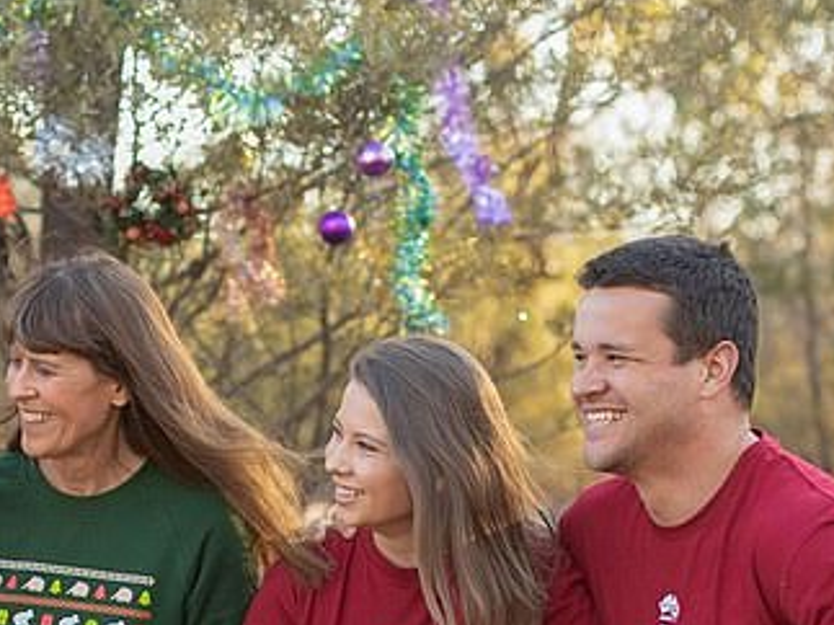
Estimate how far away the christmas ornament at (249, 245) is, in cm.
666.0
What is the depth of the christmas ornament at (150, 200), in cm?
639.1
